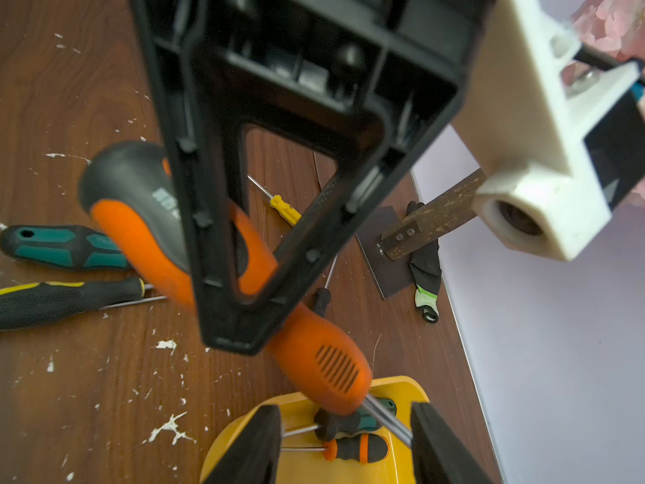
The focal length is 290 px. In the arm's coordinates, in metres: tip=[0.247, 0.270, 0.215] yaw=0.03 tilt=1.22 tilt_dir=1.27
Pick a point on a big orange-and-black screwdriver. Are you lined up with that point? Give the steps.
Big orange-and-black screwdriver: at (126, 185)
Going straight down, the gripper lands at: (336, 421)
Gap right in the picture ≈ -0.078 m
Gap up in the picture ≈ 0.036 m
Picture right, in the arm's axes = (cos(yaw), sin(yaw)) = (cos(0.03), sin(0.03)) = (1.000, 0.030)
Picture up, in the arm's axes = (-sin(yaw), cos(yaw)) = (-0.030, 1.000)
Move = gap right × picture right + gap up × picture up = -0.078 × (1.000, 0.030) + 0.036 × (-0.030, 1.000) = (-0.079, 0.034) m
Target = tip + move = (0.247, 0.270) + (-0.079, 0.034) = (0.168, 0.304) m
Length of the move = √((-0.079)² + 0.034²) = 0.086 m
Lined up (within 0.02 m)? 0.086 ≥ 0.02, so no
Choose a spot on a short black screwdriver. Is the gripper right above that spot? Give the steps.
Short black screwdriver: at (365, 449)
Going straight down, the gripper lands at: (336, 421)
Gap right in the picture ≈ 0.180 m
Gap up in the picture ≈ 0.010 m (as if seen from straight overhead; perspective puts the point's pixel below the landing spot)
Picture right, in the arm's axes = (cos(yaw), sin(yaw)) = (cos(0.03), sin(0.03)) = (1.000, 0.030)
Picture up, in the arm's axes = (-sin(yaw), cos(yaw)) = (-0.030, 1.000)
Move = gap right × picture right + gap up × picture up = 0.180 × (1.000, 0.030) + 0.010 × (-0.030, 1.000) = (0.180, 0.015) m
Target = tip + move = (0.247, 0.270) + (0.180, 0.015) = (0.427, 0.285) m
Length of the move = √(0.180² + 0.015²) = 0.181 m
Lined up (within 0.02 m)? 0.181 ≥ 0.02, so no
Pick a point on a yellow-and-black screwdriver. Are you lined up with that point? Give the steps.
Yellow-and-black screwdriver: at (29, 304)
Going straight down, the gripper lands at: (336, 421)
Gap right in the picture ≈ -0.110 m
Gap up in the picture ≈ 0.069 m
Picture right, in the arm's axes = (cos(yaw), sin(yaw)) = (cos(0.03), sin(0.03)) = (1.000, 0.030)
Picture up, in the arm's axes = (-sin(yaw), cos(yaw)) = (-0.030, 1.000)
Move = gap right × picture right + gap up × picture up = -0.110 × (1.000, 0.030) + 0.069 × (-0.030, 1.000) = (-0.112, 0.066) m
Target = tip + move = (0.247, 0.270) + (-0.112, 0.066) = (0.135, 0.336) m
Length of the move = √((-0.112)² + 0.066²) = 0.130 m
Lined up (within 0.02 m)? 0.130 ≥ 0.02, so no
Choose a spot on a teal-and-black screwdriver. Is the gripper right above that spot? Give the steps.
Teal-and-black screwdriver: at (72, 248)
Going straight down, the gripper lands at: (336, 421)
Gap right in the picture ≈ -0.107 m
Gap up in the picture ≈ 0.112 m
Picture right, in the arm's axes = (cos(yaw), sin(yaw)) = (cos(0.03), sin(0.03)) = (1.000, 0.030)
Picture up, in the arm's axes = (-sin(yaw), cos(yaw)) = (-0.030, 1.000)
Move = gap right × picture right + gap up × picture up = -0.107 × (1.000, 0.030) + 0.112 × (-0.030, 1.000) = (-0.110, 0.109) m
Target = tip + move = (0.247, 0.270) + (-0.110, 0.109) = (0.137, 0.379) m
Length of the move = √((-0.110)² + 0.109²) = 0.155 m
Lined up (within 0.02 m)? 0.155 ≥ 0.02, so no
